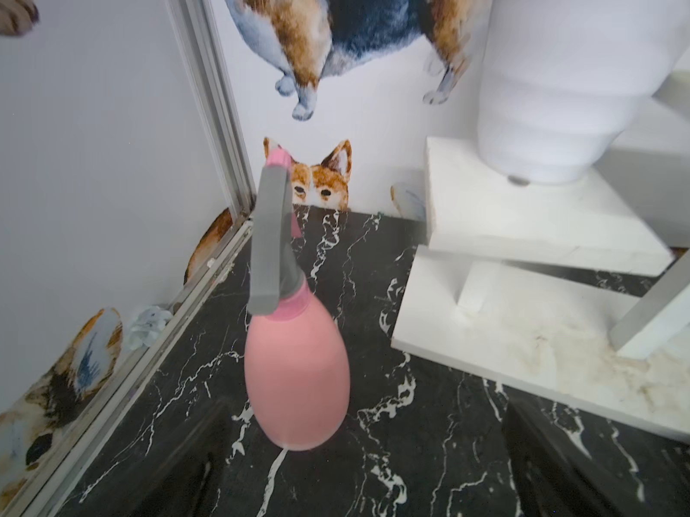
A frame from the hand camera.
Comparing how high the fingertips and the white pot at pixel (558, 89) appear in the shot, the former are lower.
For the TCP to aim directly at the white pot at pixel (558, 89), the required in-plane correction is 117 millimeters to the right and 91 millimeters up.
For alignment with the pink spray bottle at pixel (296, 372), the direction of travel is left.
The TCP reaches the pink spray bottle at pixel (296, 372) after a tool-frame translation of 43 millimeters to the left, 52 millimeters down and 63 millimeters forward.
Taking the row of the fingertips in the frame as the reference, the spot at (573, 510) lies below it.
